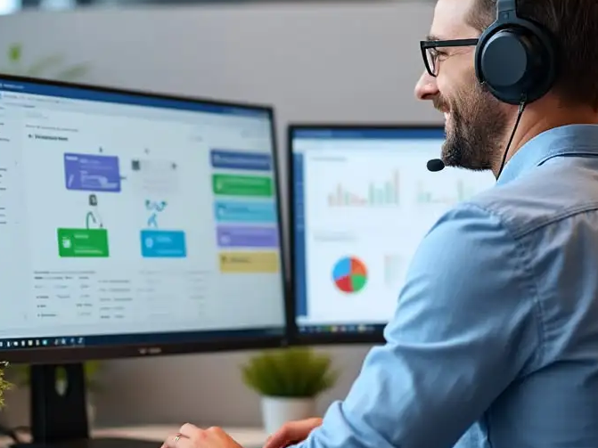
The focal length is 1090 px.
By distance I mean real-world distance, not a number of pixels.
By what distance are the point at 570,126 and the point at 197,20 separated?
1.09 metres

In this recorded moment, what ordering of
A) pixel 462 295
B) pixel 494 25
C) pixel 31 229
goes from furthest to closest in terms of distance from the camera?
pixel 31 229
pixel 494 25
pixel 462 295

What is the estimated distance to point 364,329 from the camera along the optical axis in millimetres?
1826

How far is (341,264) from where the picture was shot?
183 cm

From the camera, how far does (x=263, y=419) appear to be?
197 centimetres

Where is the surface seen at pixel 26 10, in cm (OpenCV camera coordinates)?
(-53, -41, 212)

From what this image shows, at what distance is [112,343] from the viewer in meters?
1.55

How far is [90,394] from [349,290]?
1.66 ft

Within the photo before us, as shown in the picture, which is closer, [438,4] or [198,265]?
[438,4]

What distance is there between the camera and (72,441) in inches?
63.5

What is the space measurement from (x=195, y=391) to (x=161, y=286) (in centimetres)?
43

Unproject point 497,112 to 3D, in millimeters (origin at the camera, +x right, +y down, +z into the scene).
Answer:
(216, -121, 1186)

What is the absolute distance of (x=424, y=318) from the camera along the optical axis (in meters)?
0.96

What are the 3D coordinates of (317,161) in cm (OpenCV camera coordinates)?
(3, -11, 184)

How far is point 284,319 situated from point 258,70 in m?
0.51

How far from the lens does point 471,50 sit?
1198 millimetres

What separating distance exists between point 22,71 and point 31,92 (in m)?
0.59

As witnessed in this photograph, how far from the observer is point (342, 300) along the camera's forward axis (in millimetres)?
1826

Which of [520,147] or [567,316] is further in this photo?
[520,147]

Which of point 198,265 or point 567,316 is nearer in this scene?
point 567,316

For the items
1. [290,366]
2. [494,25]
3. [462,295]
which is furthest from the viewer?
[290,366]

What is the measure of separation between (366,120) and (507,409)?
43.3 inches

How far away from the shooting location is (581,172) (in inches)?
42.0
